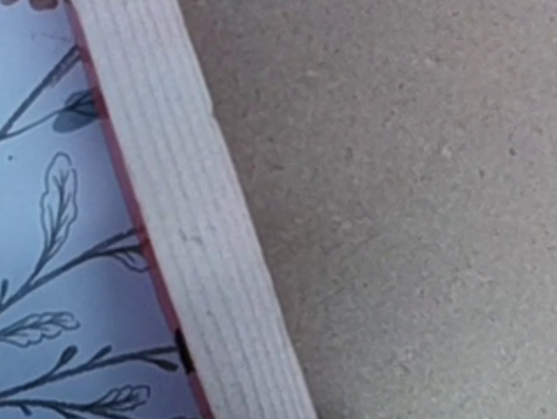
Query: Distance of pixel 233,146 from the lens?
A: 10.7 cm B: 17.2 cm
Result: A
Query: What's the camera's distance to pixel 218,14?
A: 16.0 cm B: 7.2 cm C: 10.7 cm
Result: C
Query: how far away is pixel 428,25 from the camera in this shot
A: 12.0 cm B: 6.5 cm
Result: A
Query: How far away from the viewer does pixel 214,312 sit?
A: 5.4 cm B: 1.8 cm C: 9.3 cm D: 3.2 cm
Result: C
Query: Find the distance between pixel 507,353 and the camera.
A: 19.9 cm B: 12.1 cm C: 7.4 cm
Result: B
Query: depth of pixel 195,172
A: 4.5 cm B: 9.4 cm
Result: B
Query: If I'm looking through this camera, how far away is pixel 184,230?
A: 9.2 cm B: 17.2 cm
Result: A
